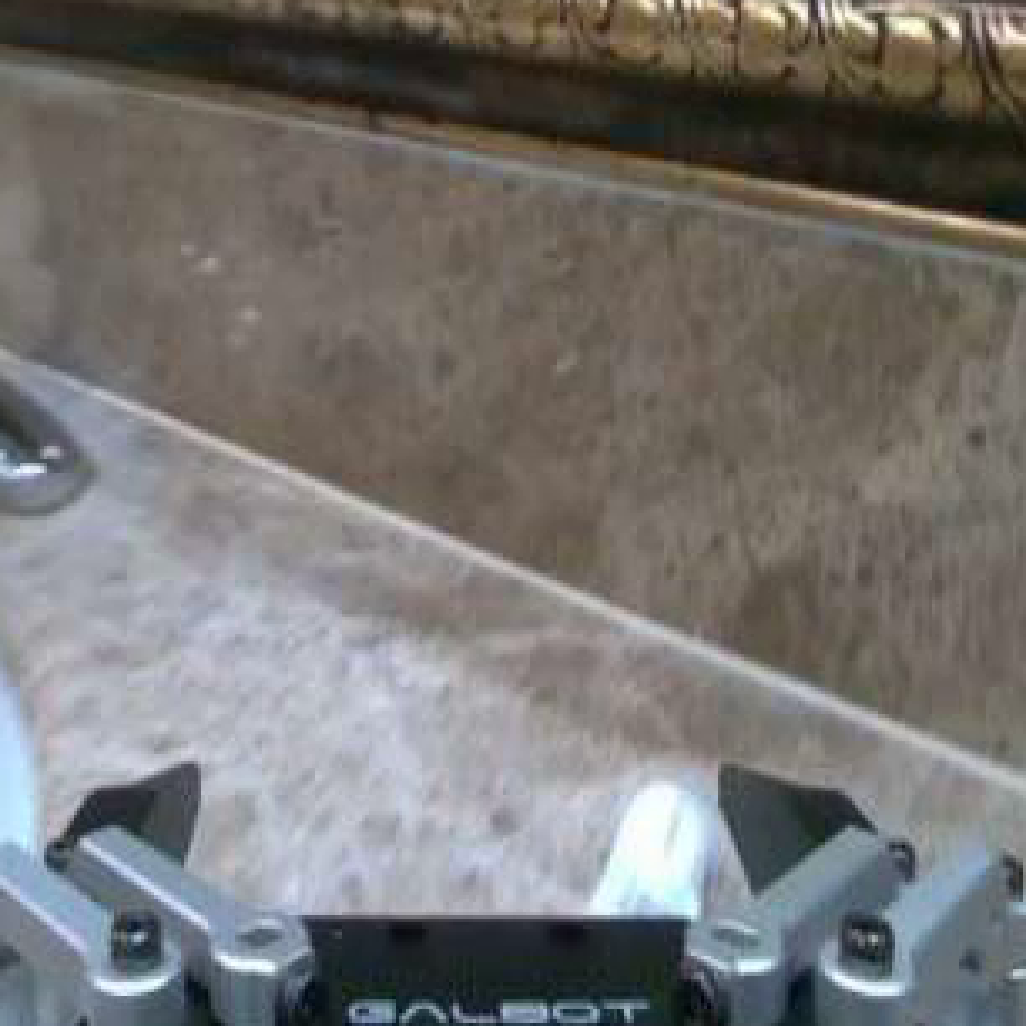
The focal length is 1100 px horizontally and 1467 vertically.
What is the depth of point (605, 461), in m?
0.39
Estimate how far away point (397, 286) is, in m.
0.43
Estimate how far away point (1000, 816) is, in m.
0.33
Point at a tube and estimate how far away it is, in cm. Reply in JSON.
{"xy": [658, 846], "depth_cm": 29.3}
